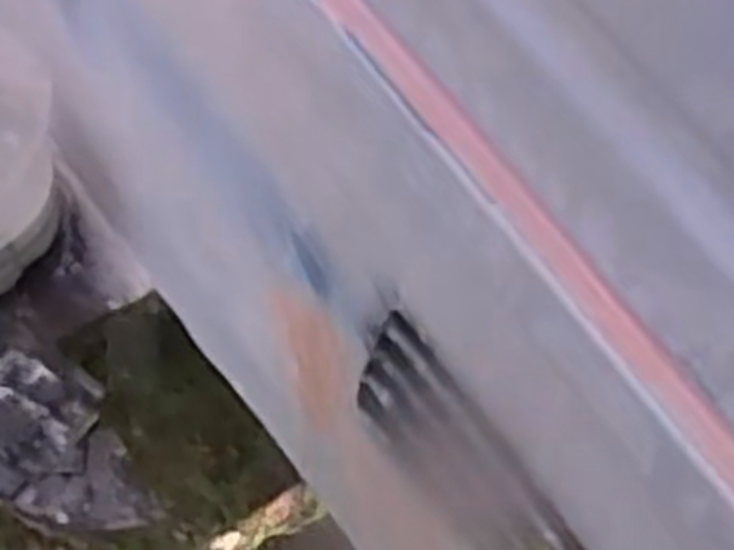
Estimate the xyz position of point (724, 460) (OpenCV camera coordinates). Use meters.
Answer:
(0.122, 0.063, 0.395)

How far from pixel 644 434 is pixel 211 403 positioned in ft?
4.010

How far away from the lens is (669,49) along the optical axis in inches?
13.12

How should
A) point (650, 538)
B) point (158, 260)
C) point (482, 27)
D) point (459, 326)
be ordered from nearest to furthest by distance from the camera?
point (482, 27)
point (650, 538)
point (459, 326)
point (158, 260)

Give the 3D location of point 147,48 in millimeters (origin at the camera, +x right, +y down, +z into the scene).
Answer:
(-140, -145, 729)

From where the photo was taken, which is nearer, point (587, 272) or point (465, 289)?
point (587, 272)

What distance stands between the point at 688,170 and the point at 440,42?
0.405ft

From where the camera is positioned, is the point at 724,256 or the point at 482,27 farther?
the point at 482,27

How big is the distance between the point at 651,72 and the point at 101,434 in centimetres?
66.4

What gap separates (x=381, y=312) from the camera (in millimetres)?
615

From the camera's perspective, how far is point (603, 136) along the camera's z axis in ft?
1.250

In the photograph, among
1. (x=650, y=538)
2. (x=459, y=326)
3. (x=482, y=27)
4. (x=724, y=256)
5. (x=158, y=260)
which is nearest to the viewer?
(x=724, y=256)

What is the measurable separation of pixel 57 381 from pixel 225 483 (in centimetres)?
62.6

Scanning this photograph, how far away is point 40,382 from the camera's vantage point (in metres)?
0.914

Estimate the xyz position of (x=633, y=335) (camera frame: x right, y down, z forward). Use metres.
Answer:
(0.095, 0.021, 0.411)

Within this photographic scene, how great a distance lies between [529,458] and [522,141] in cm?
19.5

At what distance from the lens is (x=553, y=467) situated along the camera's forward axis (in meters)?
0.538

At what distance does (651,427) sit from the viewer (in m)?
0.418

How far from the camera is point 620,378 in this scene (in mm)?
418

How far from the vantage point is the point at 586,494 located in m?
0.526

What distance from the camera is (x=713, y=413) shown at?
394 mm

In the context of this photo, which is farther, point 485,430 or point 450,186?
point 485,430

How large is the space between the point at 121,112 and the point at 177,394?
0.808m
